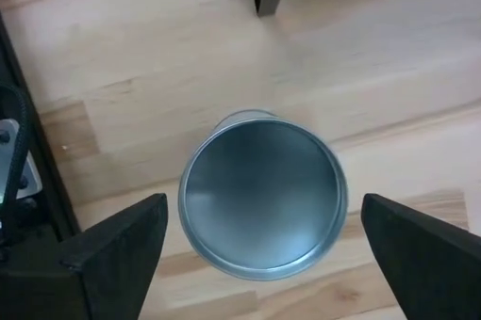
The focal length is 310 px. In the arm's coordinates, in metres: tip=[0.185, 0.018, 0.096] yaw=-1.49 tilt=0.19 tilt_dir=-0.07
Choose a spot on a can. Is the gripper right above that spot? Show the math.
Can: pixel (262, 205)
Spot straight below the gripper: (262, 193)
Error right in the picture: about 0.001 m
Error up in the picture: about -0.006 m
Picture right, in the arm's axes = (cos(yaw), sin(yaw)) = (cos(-1.49), sin(-1.49)) = (0.081, -0.997)
Picture up, in the arm's axes = (-sin(yaw), cos(yaw)) = (0.997, 0.081)
Move = error right * picture right + error up * picture up = 0.001 * (0.081, -0.997) + (-0.006) * (0.997, 0.081) = (-0.006, -0.001) m
Target = tip + move = (0.185, 0.018) + (-0.006, -0.001) = (0.179, 0.017) m
Distance to move = sqrt((-0.006)^2 + (-0.001)^2) = 0.006 m
Lined up (within 0.02 m)? 0.006 < 0.02, so yes
